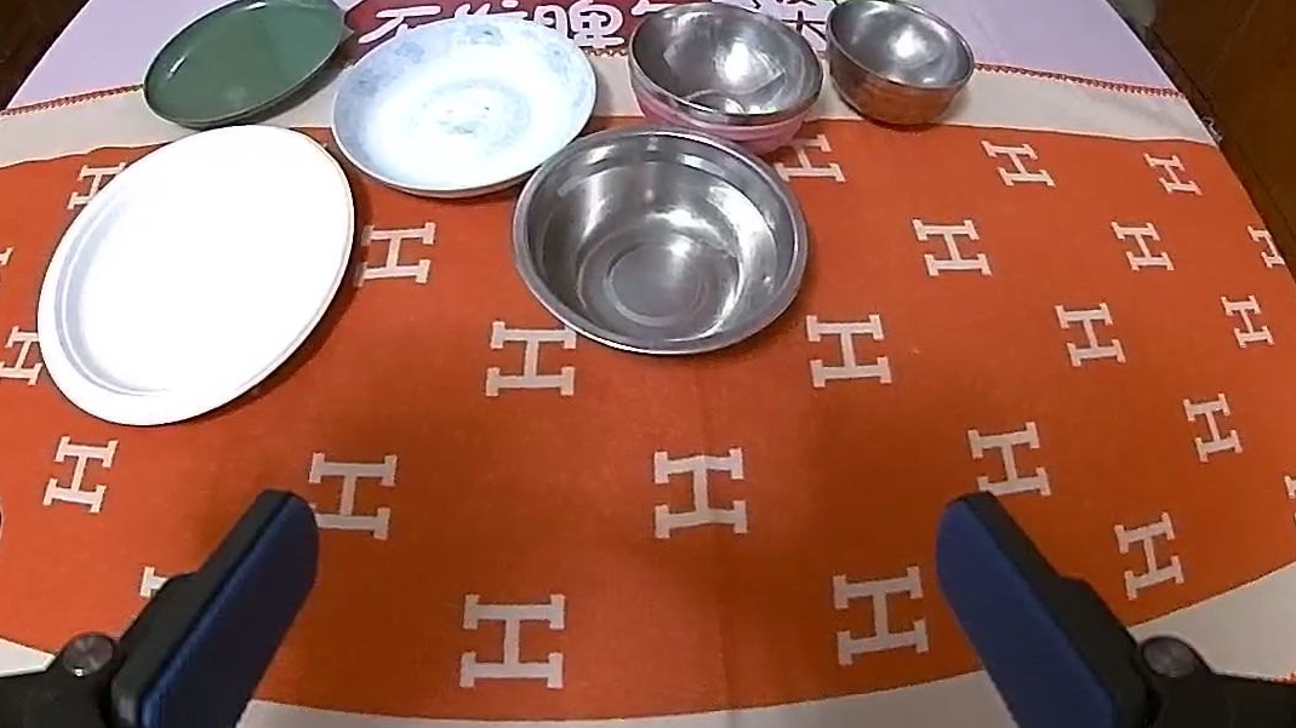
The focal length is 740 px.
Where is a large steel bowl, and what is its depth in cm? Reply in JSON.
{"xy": [658, 238], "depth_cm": 43.6}
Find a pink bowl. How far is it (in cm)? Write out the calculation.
Position in the image: (725, 74)
Endpoints: (628, 45), (816, 99)
Size in the image = sqrt((816 - 628)^2 + (99 - 45)^2) = 196 px
Actual size ≈ 12.2 cm
Distance from the camera = focal length * actual size / size in the image = 740 * 12.2 / 196 = 46.1 cm
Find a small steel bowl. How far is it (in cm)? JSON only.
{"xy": [901, 56], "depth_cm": 50.9}
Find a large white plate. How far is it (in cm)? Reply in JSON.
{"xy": [198, 274], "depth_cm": 40.9}
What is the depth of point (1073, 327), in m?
0.41
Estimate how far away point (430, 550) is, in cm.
32.5
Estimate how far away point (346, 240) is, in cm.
40.8
